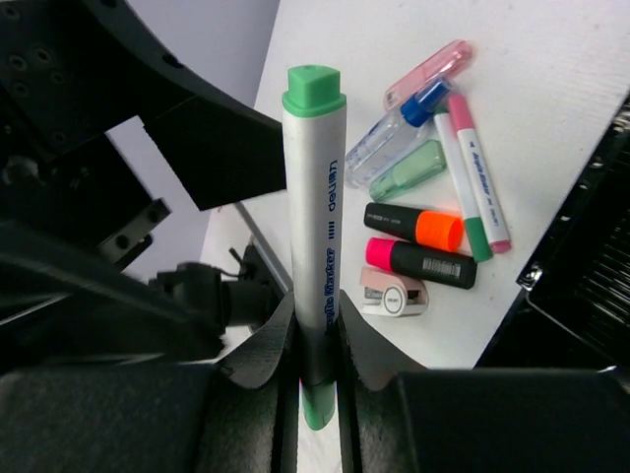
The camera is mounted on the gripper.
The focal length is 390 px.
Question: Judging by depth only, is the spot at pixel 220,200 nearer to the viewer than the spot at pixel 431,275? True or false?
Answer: true

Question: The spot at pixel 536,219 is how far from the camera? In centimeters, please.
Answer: approximately 23.9 centimetres

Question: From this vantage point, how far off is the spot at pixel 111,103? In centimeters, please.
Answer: approximately 15.8 centimetres

